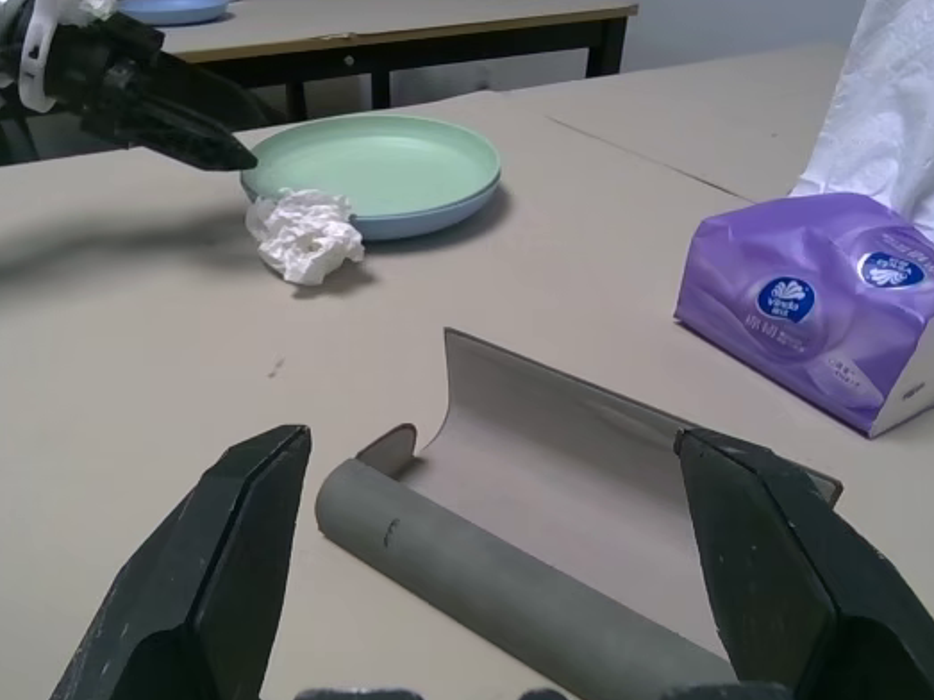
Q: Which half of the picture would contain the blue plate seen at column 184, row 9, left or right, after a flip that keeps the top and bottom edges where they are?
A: right
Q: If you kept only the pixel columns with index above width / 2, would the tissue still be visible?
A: no
